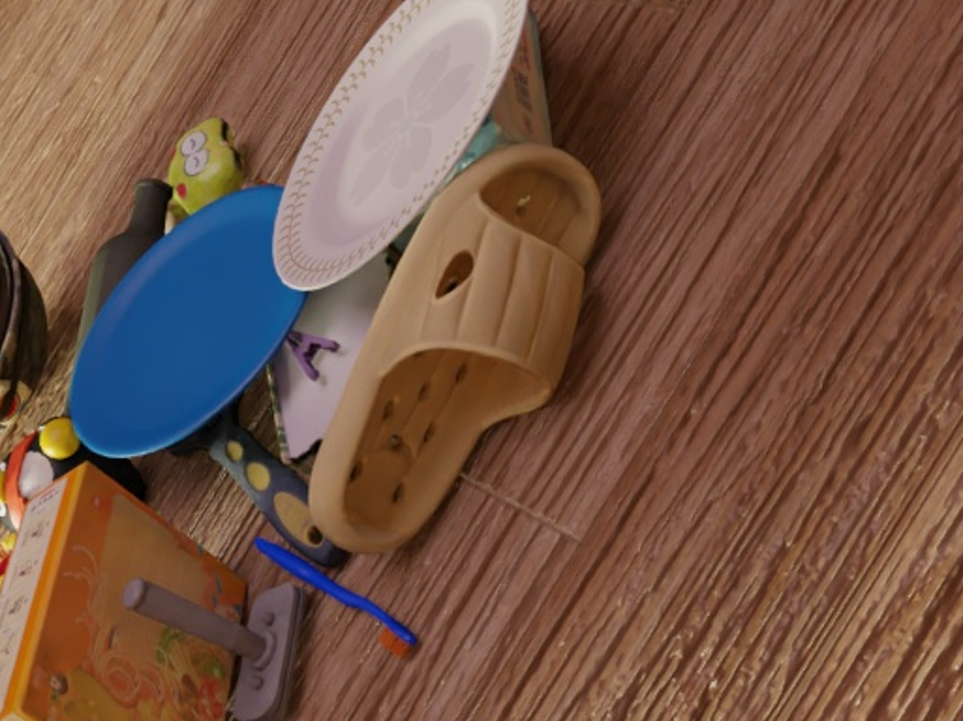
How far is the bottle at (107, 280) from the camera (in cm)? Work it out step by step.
Endpoints: (170, 186), (73, 350)
Actual size ≈ 14.5 cm
Apparent size = √((170 − 73)² + (350 − 186)²) = 191 px
Focal length ≈ 1720 px
Distance from the camera = focal length × actual size ÷ apparent size = 1720 × 14.5 ÷ 191 = 130.6 cm
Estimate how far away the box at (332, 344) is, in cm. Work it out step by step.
Endpoints: (376, 255), (288, 463)
Actual size ≈ 14.8 cm
Apparent size = √((376 − 288)² + (463 − 255)²) = 226 px
Distance from the camera = focal length × actual size ÷ apparent size = 1720 × 14.8 ÷ 226 = 112.6 cm
